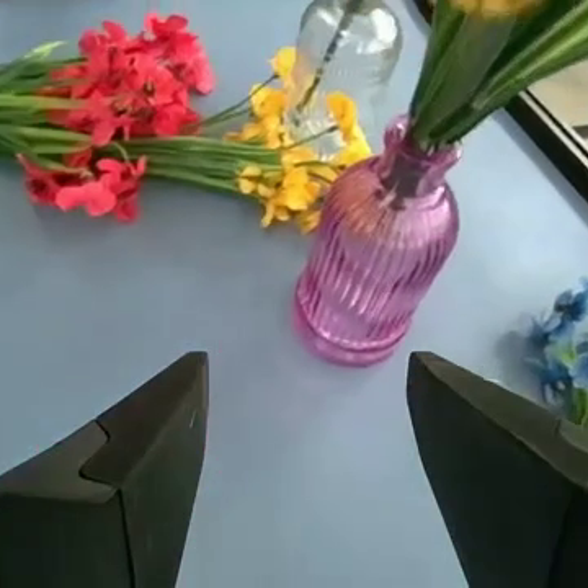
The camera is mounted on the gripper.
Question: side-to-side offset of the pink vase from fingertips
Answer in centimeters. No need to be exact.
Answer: right: 3 centimeters

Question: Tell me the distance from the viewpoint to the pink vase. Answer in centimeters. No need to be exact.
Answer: around 22 centimeters

